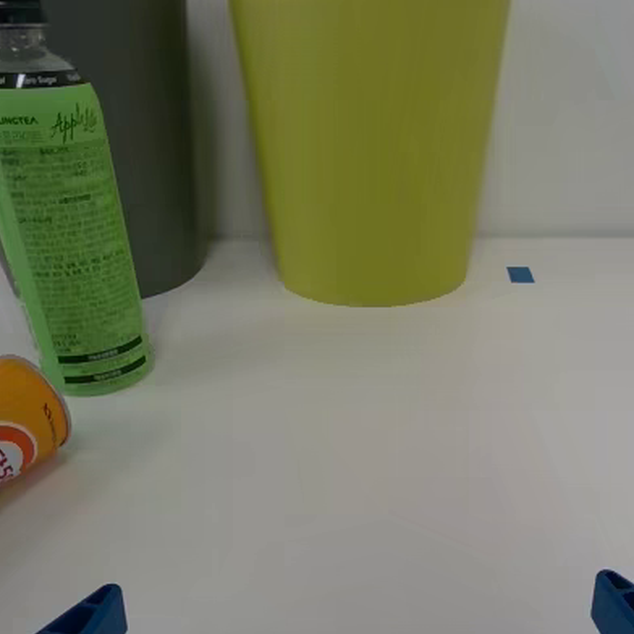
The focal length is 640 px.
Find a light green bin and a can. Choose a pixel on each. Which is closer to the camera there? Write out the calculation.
Light green bin: pixel (372, 105), depth ≈ 39.7 cm
Can: pixel (10, 422), depth ≈ 27.8 cm
Compare the depths: 27.8 < 39.7
Closer: can
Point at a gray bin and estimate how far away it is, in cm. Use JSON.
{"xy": [126, 88], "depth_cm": 42.1}
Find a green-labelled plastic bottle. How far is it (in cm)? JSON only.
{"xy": [59, 201], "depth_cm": 30.8}
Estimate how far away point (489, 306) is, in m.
0.475
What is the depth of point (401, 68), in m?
0.385
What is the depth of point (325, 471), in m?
0.307
